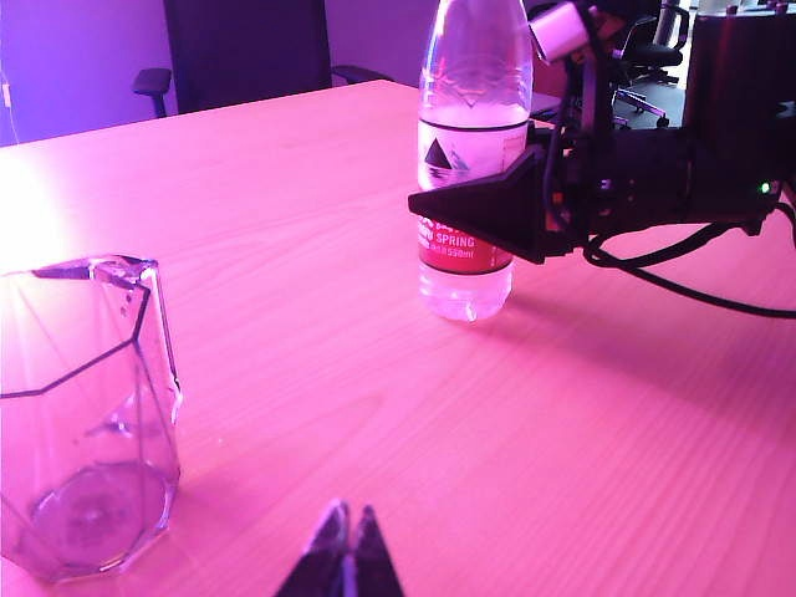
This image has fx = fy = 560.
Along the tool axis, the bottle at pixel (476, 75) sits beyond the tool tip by 24.9 cm.
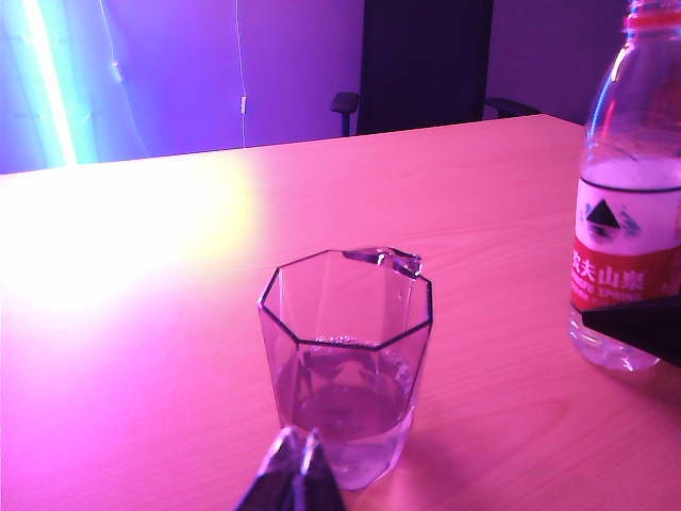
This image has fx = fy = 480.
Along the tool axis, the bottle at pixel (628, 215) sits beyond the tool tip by 18.2 cm.
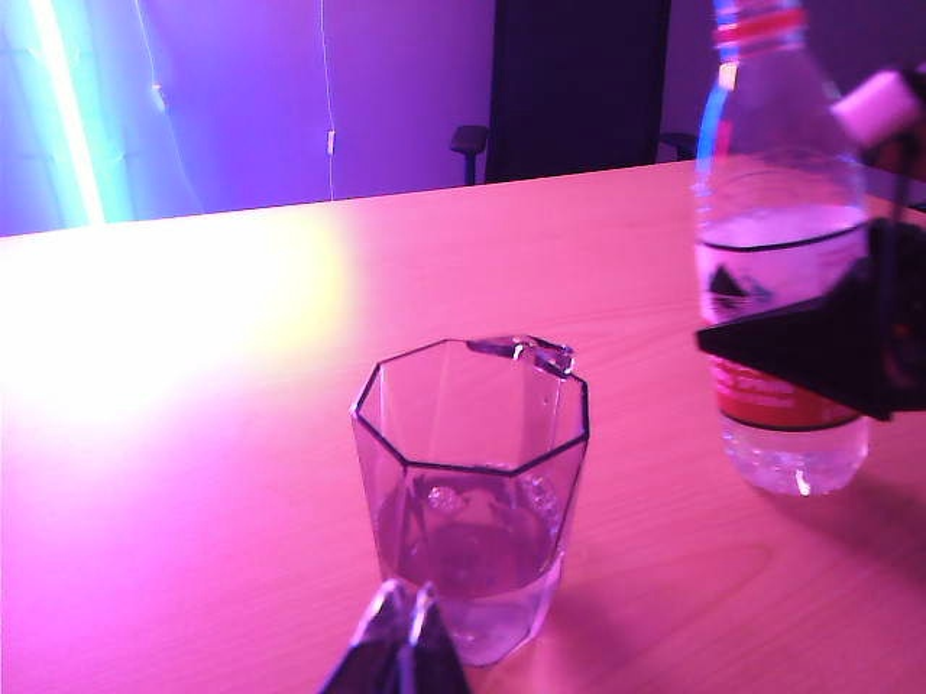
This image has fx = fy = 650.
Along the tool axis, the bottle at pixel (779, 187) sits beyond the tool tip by 19.5 cm.
